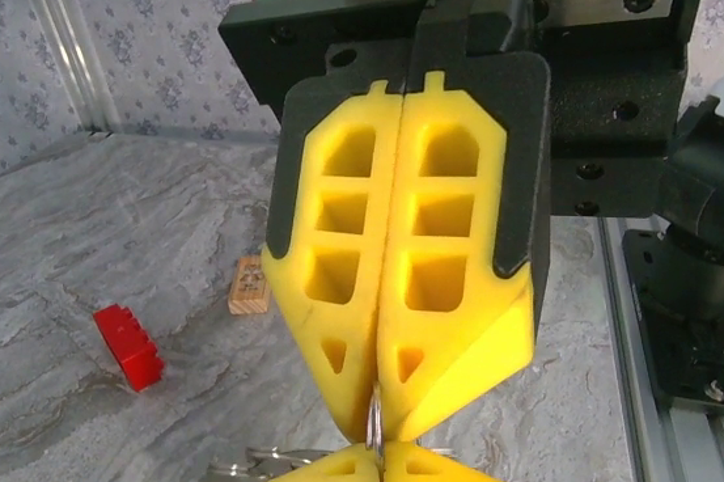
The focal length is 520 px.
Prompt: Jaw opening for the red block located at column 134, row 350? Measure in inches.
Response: 1.0 in

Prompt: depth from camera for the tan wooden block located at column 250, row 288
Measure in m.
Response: 0.419 m

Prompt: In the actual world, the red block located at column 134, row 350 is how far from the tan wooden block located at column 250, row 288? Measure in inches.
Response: 4.1 in

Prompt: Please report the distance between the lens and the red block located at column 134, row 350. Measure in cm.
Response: 34.6 cm

